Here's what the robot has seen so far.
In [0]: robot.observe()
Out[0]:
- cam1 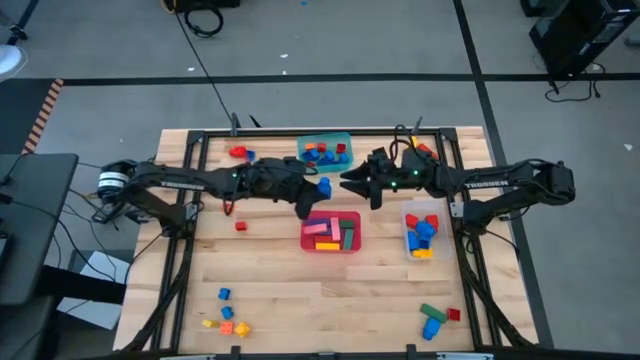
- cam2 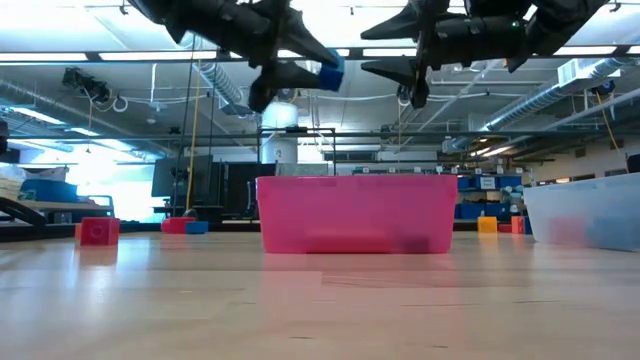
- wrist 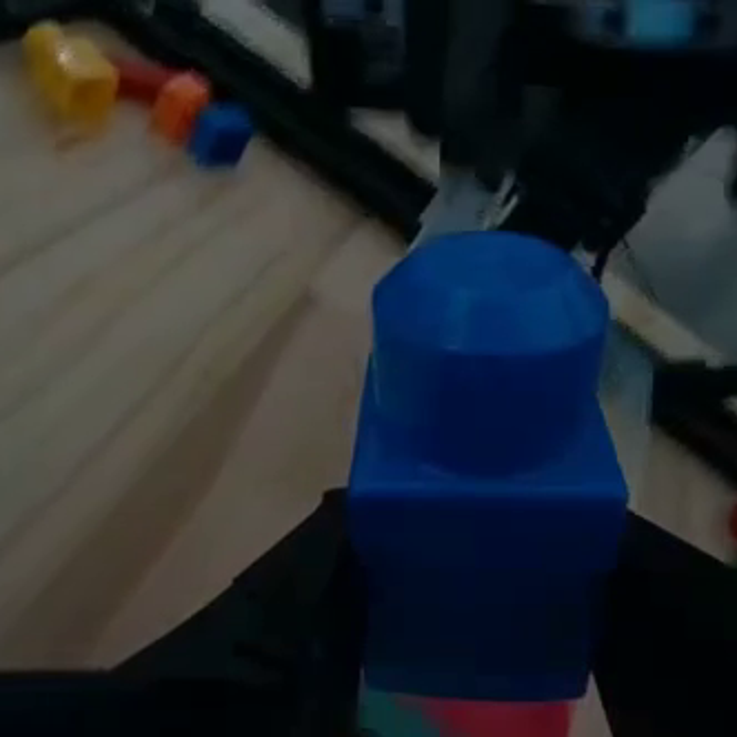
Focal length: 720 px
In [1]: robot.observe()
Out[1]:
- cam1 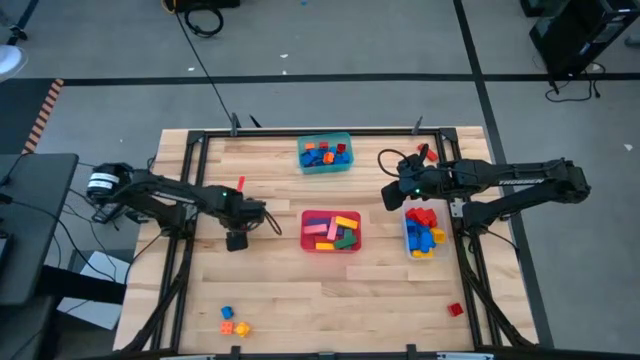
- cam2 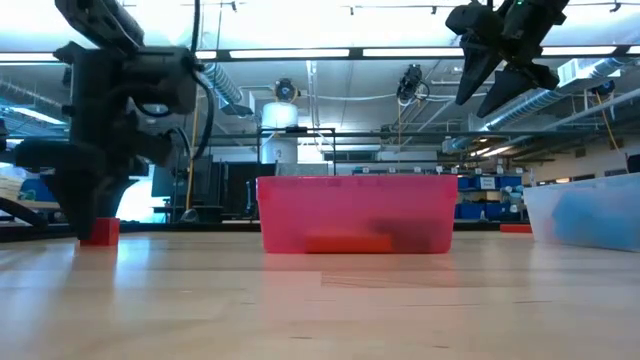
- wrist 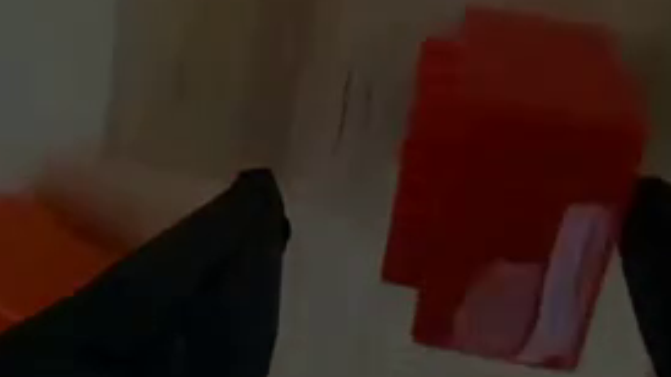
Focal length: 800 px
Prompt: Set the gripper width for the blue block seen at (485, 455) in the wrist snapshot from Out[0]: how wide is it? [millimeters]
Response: Just about 31 millimeters.

